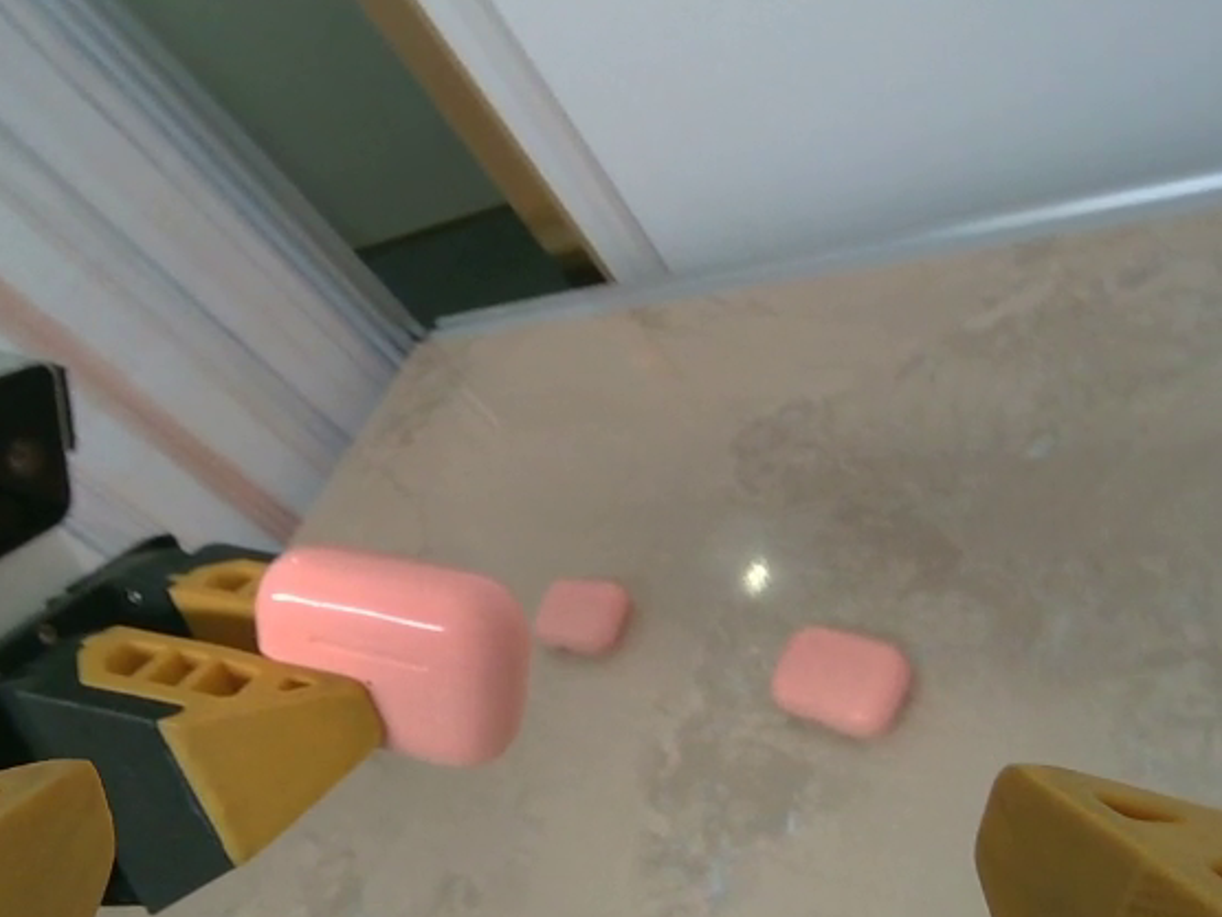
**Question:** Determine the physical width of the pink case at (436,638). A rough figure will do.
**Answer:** Around 3 cm

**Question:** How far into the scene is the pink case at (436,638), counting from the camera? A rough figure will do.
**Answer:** Around 17 cm

